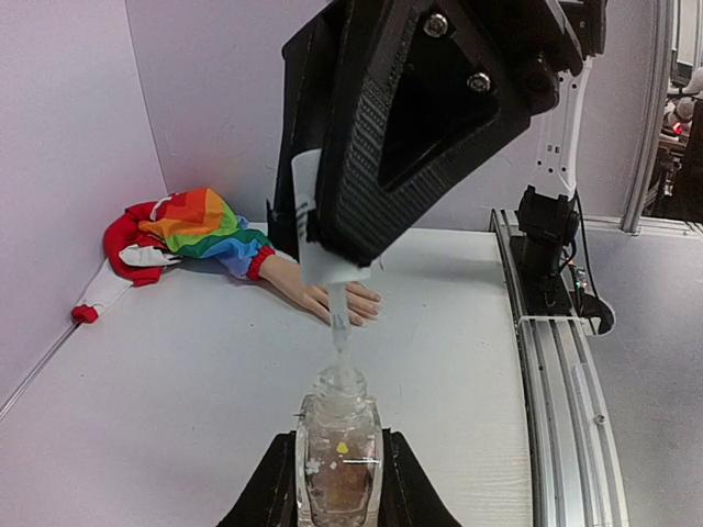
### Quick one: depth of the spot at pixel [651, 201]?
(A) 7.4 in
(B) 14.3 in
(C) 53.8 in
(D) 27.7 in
C

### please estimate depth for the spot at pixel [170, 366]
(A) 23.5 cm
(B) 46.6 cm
B

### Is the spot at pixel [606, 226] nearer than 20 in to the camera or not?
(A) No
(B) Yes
A

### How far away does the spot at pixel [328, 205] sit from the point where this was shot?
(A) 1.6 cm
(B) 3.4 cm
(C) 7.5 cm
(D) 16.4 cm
C

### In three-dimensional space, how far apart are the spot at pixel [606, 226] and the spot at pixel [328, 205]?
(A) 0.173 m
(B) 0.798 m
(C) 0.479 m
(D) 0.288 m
B

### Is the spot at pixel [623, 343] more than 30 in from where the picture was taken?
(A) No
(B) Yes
A

